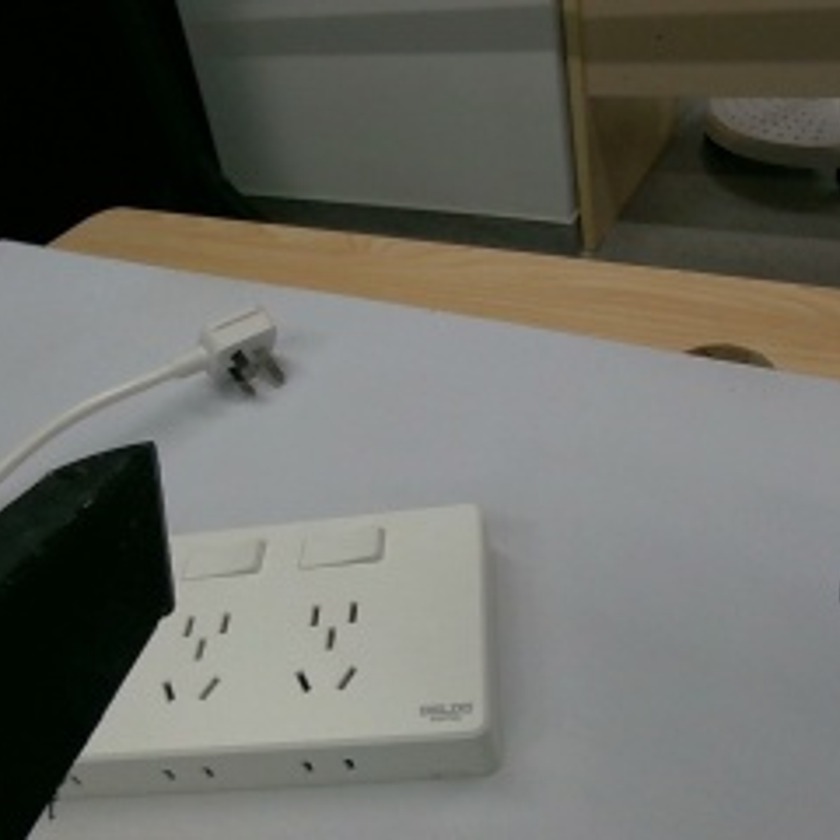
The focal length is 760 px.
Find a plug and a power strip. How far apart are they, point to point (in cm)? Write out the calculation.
Plug: pixel (236, 341), depth ≈ 36.9 cm
Power strip: pixel (309, 680), depth ≈ 22.9 cm
Offset in the image plane ≈ 13.1 cm
Depth offset = 36.9 - 22.9 = 14.0 cm
Straight-line distance = √(offset in the image plane² + depth offset²) = √(13.1² + 14.0²) = 19.2 cm
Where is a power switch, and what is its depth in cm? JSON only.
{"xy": [344, 547], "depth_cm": 26.4}
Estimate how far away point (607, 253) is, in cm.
151.6
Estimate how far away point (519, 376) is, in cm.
35.7
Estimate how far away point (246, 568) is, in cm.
26.5
